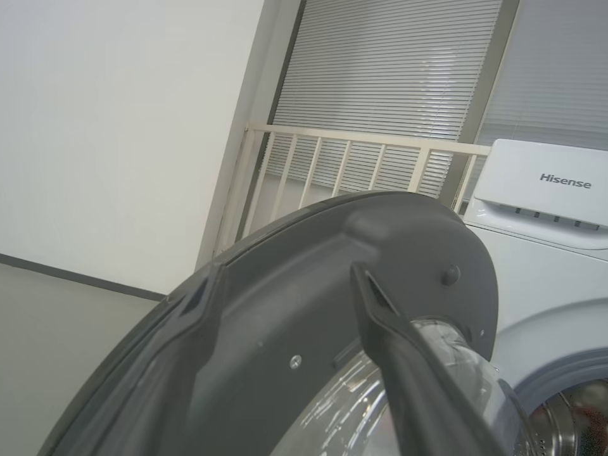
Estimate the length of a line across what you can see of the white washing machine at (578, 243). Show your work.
True size ≈ 28.4 cm
Endpoints: (578, 148), (578, 384)
Size in the image = 384 - 148 = 236 px
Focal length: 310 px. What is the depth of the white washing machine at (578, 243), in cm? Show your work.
Distance = focal length * true size / size in the image = 310 * 28.4 / 236 = 37.3 cm
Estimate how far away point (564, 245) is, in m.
0.363
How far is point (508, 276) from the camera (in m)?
0.394
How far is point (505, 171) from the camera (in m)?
0.411
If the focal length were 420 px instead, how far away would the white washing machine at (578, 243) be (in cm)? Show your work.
Distance = focal length * true size / size in the image = 420 * 28.4 / 236 = 50.5 cm
